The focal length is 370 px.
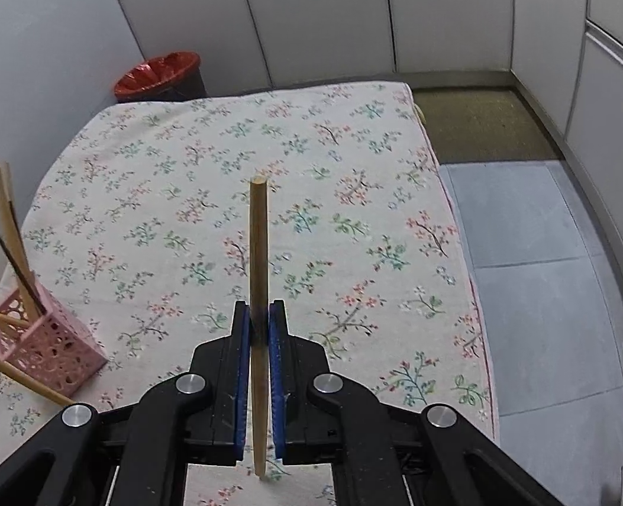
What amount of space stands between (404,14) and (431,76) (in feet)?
0.74

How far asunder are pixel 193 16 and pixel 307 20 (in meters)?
0.34

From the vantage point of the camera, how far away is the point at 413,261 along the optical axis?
34.3 centimetres

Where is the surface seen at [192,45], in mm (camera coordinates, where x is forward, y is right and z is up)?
(953, -353, 639)

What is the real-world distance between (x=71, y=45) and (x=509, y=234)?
1132 millimetres

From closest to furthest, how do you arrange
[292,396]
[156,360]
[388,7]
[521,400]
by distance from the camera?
1. [292,396]
2. [156,360]
3. [521,400]
4. [388,7]

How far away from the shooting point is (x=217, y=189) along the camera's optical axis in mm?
453

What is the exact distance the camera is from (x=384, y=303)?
322 mm

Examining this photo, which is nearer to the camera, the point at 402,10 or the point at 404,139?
the point at 404,139

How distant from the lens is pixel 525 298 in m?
0.62

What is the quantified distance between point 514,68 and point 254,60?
2.746ft

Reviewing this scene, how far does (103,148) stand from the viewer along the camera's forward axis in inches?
21.40

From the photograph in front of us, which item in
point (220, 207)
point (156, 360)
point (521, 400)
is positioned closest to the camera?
point (156, 360)

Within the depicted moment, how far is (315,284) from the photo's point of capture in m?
0.35

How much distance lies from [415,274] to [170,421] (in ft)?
0.97

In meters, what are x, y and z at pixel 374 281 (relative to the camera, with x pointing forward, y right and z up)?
(0.339, 0.059, -0.027)

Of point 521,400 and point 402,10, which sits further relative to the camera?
point 402,10

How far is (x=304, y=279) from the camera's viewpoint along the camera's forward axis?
1.164 feet

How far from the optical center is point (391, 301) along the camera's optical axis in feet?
1.05

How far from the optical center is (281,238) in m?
0.39

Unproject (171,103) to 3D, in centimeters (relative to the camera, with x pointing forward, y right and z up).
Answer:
(59.8, -25.5, 27.5)

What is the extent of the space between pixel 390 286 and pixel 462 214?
51.7cm

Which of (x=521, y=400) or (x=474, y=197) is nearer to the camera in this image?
(x=521, y=400)
